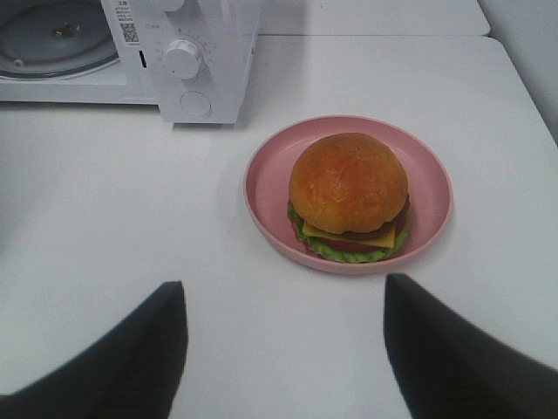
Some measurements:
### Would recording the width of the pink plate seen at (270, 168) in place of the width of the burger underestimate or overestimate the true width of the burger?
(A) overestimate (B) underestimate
A

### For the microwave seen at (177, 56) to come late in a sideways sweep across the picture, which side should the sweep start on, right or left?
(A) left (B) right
B

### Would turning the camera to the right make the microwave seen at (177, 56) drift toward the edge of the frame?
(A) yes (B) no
A

